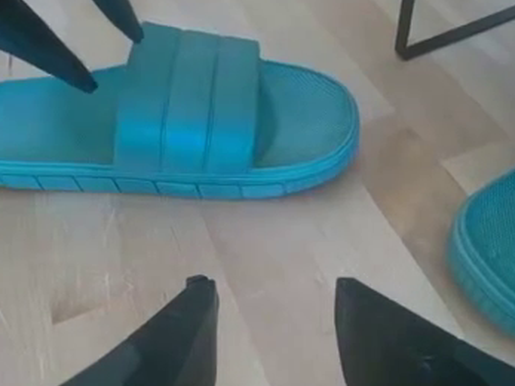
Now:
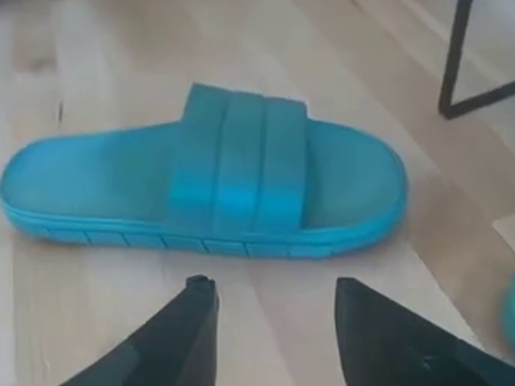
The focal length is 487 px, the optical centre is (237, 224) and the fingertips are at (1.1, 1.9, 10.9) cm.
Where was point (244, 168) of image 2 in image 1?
[194, 110]
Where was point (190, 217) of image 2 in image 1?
[141, 159]
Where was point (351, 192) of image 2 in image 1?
[303, 131]
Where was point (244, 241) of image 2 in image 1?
[196, 182]
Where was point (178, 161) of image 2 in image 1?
[128, 103]
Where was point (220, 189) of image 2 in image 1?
[170, 130]
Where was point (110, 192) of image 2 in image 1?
[60, 135]
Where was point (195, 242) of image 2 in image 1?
[147, 184]
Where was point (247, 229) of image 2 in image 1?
[198, 170]
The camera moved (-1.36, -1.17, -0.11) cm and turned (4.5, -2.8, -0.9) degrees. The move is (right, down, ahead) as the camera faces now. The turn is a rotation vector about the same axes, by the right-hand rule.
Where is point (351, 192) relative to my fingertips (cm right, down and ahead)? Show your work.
Match in image 1: (303, 131)
Lens distortion: small
Without the rotation = (303, 131) rotated by (-4.5, 2.8, 0.9) degrees = (328, 171)
Disparity in x = 328 - 351 = -23 px
Pixels from centre = 328 - 237 = 91 px
Depth = (focal length * move right - pixels from centre * move ahead) / disparity = (487 * (-1.36) - 91 * (-0.11)) / (-23) = (-662.32 - (-10.01)) / (-23) = -652.31 / (-23) = 28.4 cm
Right of the camera = (x - centre x) * depth / focal length = (351 - 237) * 28.4 / 487 = 6.6 cm
Down from the camera = (y - centre y) * depth / focal length = (192 - 224) * 28.4 / 487 = -1.9 cm
Offset = (right, down, depth) - fingertips = (6.6, -1.9, 28.4) - (1.1, 1.9, 10.9) = (5.5, -3.8, 17.5) cm
Between the fingers? no
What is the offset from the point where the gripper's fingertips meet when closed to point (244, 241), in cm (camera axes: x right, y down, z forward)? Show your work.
Match in image 1: (196, 182)
Lens distortion: small
Without the rotation = (196, 182) rotated by (-4.5, 2.8, 0.9) degrees = (220, 220)
Disparity in x = 220 - 244 = -24 px
Pixels from centre = 220 - 237 = -17 px
Depth = (focal length * move right - pixels from centre * move ahead) / disparity = (487 * (-1.36) - (-17) * (-0.11)) / (-24) = (-662.32 - 1.87) / (-24) = -664.19 / (-24) = 27.7 cm
Right of the camera = (x - centre x) * depth / focal length = (244 - 237) * 27.7 / 487 = 0.4 cm
Down from the camera = (y - centre y) * depth / focal length = (241 - 224) * 27.7 / 487 = 1.0 cm
Offset = (right, down, depth) - fingertips = (0.4, 1.0, 27.7) - (1.1, 1.9, 10.9) = (-0.7, -0.9, 16.8) cm
Between the fingers? no
